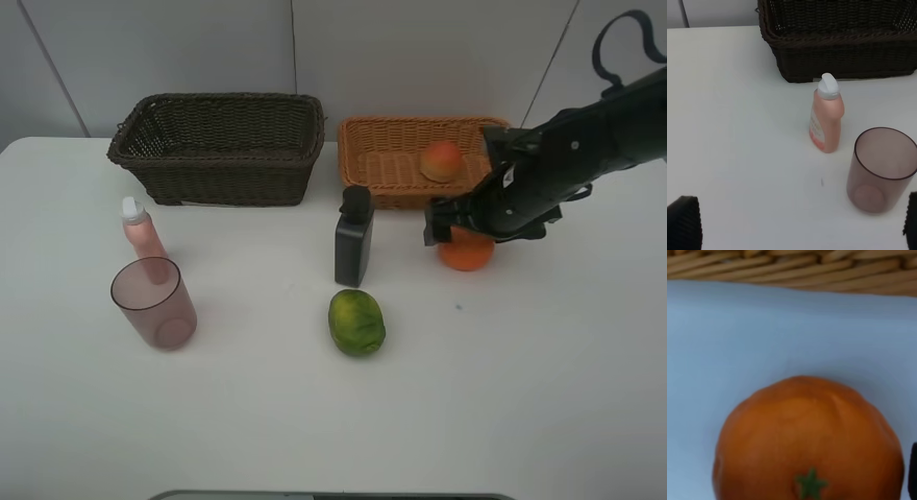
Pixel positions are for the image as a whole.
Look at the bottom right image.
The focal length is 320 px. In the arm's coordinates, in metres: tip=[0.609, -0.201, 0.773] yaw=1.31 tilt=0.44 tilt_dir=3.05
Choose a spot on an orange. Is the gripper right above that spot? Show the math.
Orange: pixel (807, 437)
Spot straight below the gripper: (781, 463)
Gap right in the image ≈ 0.010 m
Gap up in the image ≈ 0.011 m
Image right, in the arm's axes = (cos(yaw), sin(yaw)) = (cos(1.31), sin(1.31)) = (0.258, 0.966)
Image up, in the arm's axes = (-sin(yaw), cos(yaw)) = (-0.966, 0.258)
Move = gap right × image right + gap up × image up = 0.010 × (0.258, 0.966) + 0.011 × (-0.966, 0.258) = (-0.008, 0.012) m
New position = tip + move = (0.609, -0.201) + (-0.008, 0.012) = (0.601, -0.189) m
Distance to move = √((-0.008)² + 0.012²) = 0.014 m
Lined up (within 0.02 m)? 0.014 < 0.02, so yes
